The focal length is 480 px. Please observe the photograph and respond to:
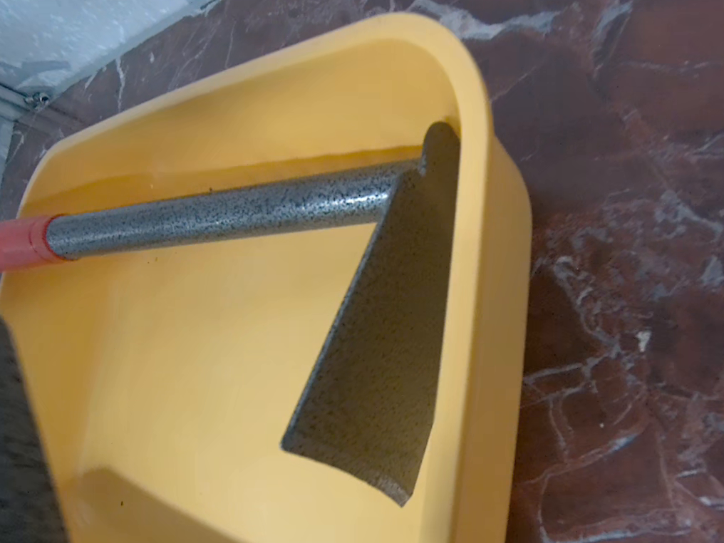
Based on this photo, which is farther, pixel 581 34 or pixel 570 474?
pixel 581 34

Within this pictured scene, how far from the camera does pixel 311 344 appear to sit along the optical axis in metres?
0.25

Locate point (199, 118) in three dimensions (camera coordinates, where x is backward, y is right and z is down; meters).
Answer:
(-0.247, -0.071, -0.064)

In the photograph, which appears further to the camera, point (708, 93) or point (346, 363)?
point (708, 93)

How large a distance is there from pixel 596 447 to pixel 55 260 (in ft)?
0.96

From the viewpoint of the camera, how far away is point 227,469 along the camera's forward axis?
10.81 inches

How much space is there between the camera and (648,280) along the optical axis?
5.92 inches

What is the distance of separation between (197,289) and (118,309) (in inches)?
3.58

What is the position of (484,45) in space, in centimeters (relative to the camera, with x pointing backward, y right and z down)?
(-22.4, 5.8, -9.6)

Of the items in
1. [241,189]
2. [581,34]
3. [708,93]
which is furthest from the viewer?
[241,189]

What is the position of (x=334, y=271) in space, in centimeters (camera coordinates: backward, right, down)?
(-25.1, -1.2, 0.1)

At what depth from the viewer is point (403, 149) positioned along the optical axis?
21.0 centimetres

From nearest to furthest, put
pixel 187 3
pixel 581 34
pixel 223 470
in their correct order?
1. pixel 581 34
2. pixel 223 470
3. pixel 187 3

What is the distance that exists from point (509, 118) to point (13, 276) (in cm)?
32.4

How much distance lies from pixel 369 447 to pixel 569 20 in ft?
0.58

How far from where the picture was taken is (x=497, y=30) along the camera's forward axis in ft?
0.72

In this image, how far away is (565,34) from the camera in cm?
19.6

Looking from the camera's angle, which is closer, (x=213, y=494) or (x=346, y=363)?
(x=346, y=363)

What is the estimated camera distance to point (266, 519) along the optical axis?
0.806 feet

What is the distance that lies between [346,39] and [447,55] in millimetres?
47

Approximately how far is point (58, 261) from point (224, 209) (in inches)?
4.90

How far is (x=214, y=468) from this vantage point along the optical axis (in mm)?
282

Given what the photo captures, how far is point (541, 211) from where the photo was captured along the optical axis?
0.18m
